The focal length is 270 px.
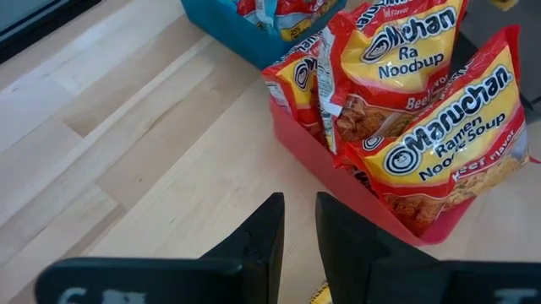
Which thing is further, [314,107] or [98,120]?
[98,120]

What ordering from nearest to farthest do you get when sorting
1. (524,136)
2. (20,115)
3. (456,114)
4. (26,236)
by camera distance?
(456,114) → (524,136) → (26,236) → (20,115)

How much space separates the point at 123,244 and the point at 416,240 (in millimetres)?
243

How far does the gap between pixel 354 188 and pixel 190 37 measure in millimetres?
275

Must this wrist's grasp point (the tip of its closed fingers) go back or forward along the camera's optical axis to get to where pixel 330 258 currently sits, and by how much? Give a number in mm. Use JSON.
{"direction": "back", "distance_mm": 24}

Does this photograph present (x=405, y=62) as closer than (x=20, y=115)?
Yes

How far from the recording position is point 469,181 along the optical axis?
198 mm

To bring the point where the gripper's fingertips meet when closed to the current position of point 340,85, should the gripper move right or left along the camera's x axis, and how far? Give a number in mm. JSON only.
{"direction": "right", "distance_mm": 36}

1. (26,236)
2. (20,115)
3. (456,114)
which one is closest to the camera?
(456,114)

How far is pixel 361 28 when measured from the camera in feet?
0.546

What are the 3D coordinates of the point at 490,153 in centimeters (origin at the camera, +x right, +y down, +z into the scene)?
(15.1, -0.1, 18.7)

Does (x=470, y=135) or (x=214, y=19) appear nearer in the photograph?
(x=470, y=135)

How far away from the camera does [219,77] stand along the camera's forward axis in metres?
0.324

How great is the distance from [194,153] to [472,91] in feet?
0.779

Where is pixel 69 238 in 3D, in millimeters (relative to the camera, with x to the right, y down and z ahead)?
(-180, 74, 240)

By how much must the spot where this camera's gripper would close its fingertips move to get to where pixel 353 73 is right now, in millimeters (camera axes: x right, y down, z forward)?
(42, -72, 66)

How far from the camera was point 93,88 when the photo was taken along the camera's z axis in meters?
0.305

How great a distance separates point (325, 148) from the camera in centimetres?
21.8

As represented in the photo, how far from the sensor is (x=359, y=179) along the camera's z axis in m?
0.209

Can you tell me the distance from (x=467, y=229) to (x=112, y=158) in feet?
1.186

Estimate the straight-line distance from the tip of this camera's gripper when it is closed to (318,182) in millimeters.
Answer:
173

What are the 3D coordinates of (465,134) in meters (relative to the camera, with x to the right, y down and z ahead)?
(0.126, -0.013, 0.177)

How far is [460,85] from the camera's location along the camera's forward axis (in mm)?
174

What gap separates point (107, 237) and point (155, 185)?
6.0 centimetres

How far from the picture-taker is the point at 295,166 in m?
0.284

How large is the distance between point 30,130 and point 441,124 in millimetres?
372

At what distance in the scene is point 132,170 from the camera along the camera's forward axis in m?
0.270
